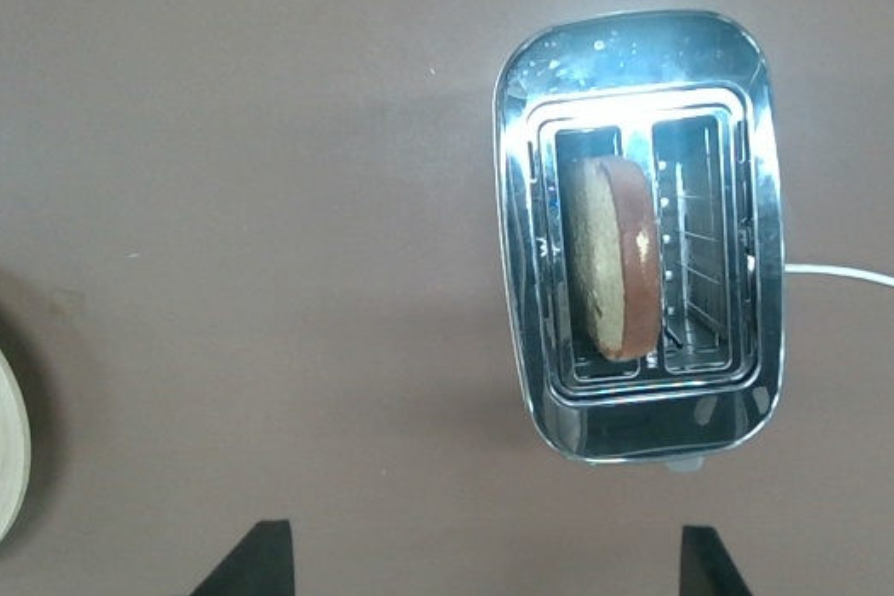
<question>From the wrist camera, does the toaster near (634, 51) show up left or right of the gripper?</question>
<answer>The answer is right.</answer>
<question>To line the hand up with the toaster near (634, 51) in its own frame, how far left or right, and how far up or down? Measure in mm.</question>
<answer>Move the gripper 64 millimetres right and 168 millimetres up.</answer>
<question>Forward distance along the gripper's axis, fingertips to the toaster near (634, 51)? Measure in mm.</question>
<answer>202 millimetres forward.</answer>
